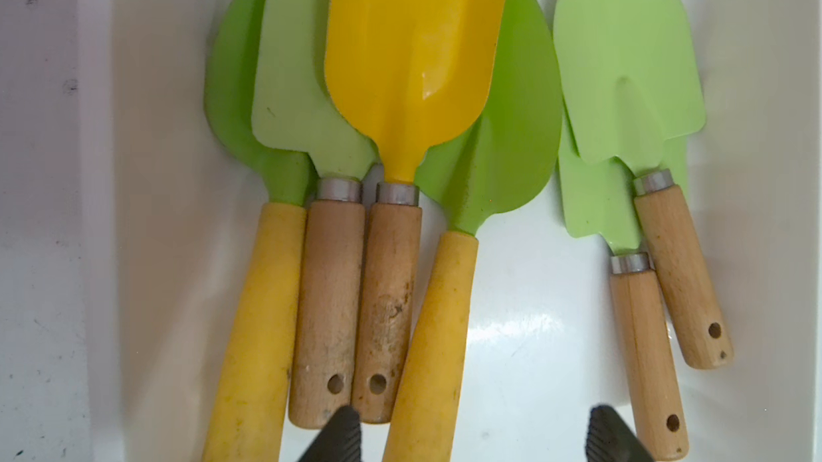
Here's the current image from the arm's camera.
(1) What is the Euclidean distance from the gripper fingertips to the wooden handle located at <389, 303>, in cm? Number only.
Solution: 8.5
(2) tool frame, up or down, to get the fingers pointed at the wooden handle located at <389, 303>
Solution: down
